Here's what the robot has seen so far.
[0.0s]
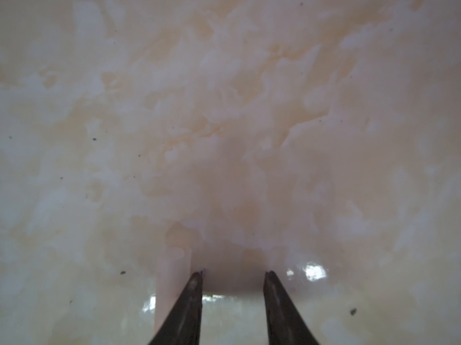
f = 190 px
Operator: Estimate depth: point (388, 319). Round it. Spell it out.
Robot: Ten centimetres
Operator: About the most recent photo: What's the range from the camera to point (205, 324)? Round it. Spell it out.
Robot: Ten centimetres
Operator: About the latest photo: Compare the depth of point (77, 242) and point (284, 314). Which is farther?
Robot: Point (77, 242)
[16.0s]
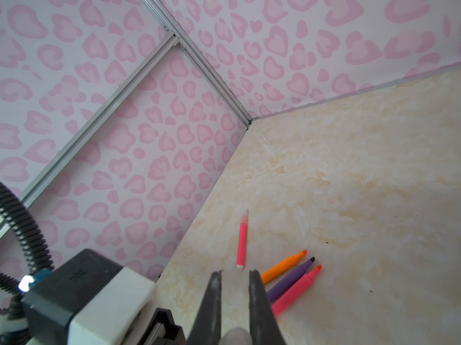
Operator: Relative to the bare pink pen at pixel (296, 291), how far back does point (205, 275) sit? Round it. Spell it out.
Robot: Seventeen centimetres
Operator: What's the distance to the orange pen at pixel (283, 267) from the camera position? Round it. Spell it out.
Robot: Thirty-four centimetres
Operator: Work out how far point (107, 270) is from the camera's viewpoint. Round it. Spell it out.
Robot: Ten centimetres
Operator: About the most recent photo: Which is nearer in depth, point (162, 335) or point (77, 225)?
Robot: Point (162, 335)
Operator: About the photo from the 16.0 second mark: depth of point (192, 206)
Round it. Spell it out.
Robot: Seventy-five centimetres
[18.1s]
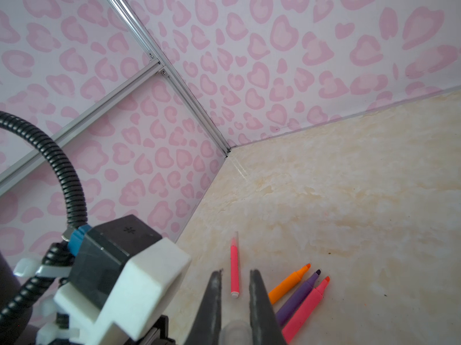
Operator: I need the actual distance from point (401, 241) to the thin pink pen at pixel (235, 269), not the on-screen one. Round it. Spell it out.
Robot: Twenty-eight centimetres
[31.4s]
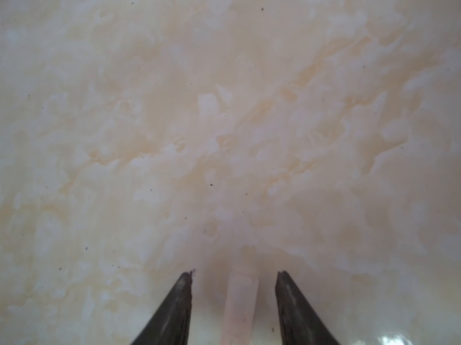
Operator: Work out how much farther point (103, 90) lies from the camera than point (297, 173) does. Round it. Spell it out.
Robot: Three centimetres
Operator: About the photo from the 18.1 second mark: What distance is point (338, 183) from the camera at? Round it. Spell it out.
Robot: Thirty-nine centimetres
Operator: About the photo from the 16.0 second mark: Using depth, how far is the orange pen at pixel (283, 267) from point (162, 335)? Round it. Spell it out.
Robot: Twenty-four centimetres
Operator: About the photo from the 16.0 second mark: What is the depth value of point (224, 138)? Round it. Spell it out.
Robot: Eighty-one centimetres
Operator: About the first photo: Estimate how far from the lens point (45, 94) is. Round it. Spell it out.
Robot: Nine centimetres
